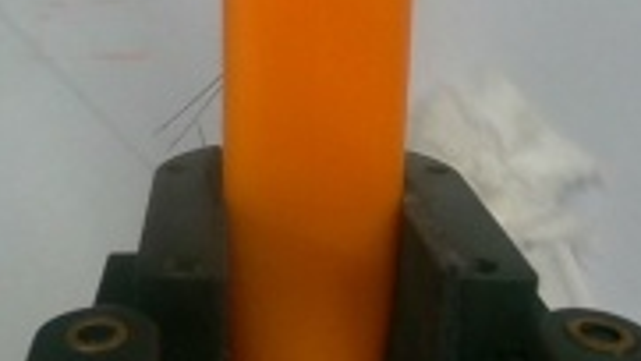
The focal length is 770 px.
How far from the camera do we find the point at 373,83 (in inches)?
3.41

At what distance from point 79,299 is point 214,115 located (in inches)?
2.70

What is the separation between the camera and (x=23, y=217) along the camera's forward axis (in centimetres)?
23.2

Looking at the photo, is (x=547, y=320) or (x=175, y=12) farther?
(x=175, y=12)

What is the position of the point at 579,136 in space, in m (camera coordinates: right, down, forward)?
(0.069, -0.012, 0.217)

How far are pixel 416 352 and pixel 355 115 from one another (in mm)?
27

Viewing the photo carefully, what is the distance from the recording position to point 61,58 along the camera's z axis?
254 mm

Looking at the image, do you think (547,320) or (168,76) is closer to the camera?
(547,320)

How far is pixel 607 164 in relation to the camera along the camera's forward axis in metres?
0.212

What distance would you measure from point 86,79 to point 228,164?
17.6cm

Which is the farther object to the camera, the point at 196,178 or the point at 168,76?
the point at 168,76

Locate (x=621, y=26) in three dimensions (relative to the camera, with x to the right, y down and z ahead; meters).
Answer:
(0.084, -0.044, 0.227)

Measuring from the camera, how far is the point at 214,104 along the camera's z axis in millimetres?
237

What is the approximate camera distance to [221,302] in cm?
7.6

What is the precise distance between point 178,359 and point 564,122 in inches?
6.57

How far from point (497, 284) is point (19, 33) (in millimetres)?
230

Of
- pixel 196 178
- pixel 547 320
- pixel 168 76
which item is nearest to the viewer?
pixel 547 320

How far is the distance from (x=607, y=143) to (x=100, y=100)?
151 millimetres

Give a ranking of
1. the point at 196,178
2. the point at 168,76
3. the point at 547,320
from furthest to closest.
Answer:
the point at 168,76, the point at 196,178, the point at 547,320

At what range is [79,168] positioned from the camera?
23.6 cm

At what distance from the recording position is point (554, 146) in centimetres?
21.6

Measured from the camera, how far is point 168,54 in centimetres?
24.8

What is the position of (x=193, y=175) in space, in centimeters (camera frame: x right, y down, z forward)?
(-1.7, -0.1, 10.2)
